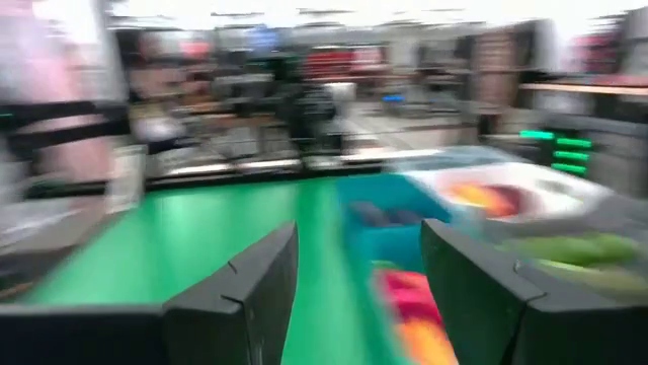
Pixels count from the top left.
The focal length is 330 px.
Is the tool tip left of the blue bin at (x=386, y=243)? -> Yes.
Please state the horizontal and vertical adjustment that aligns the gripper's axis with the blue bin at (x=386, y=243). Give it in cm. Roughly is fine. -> Right by 6 cm, down by 14 cm.
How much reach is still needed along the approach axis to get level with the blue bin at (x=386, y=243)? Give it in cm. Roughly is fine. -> Roughly 23 cm.
